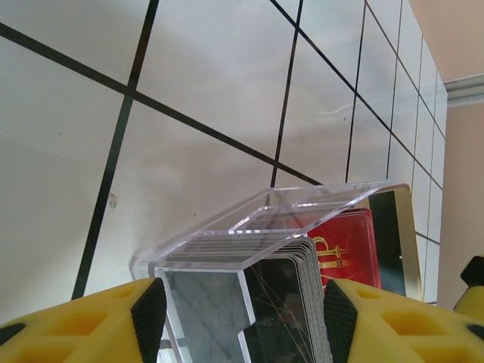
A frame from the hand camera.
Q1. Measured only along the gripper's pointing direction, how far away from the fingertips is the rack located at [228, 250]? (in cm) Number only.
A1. 2.3

